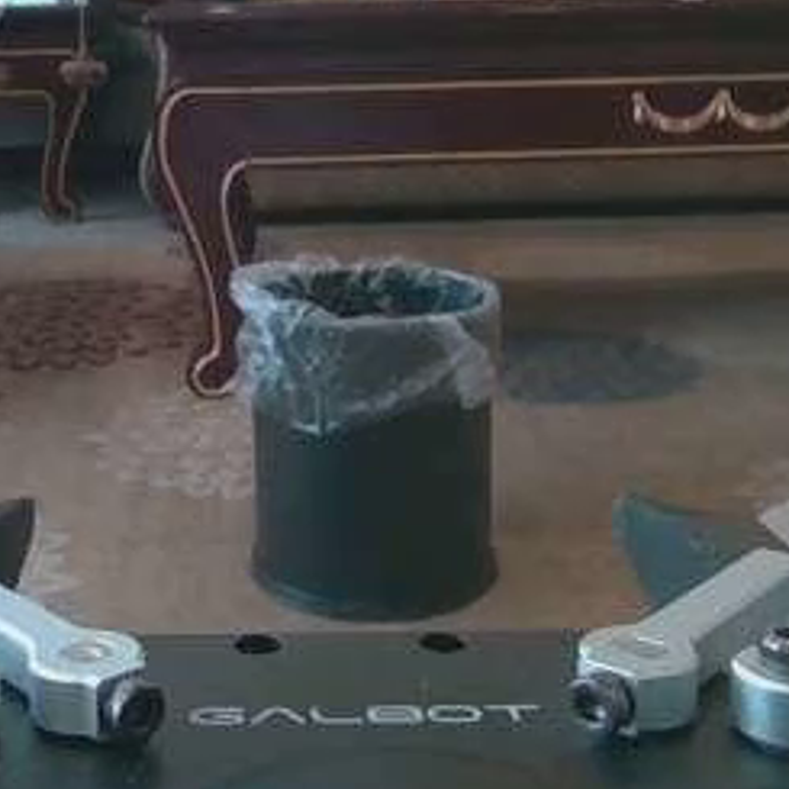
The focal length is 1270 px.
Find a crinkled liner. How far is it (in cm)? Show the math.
Position in the image: (349, 346)
Edge pixels: (239, 346), (497, 346)
Span in pixels = 497 - 239 = 258 px
Real span ≈ 22.1 cm
Distance from the camera = focal length · real span / span in pixels = 1270 · 22.1 / 258 = 108.8 cm
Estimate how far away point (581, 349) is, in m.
1.883
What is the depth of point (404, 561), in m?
1.090
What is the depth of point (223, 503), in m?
1.355
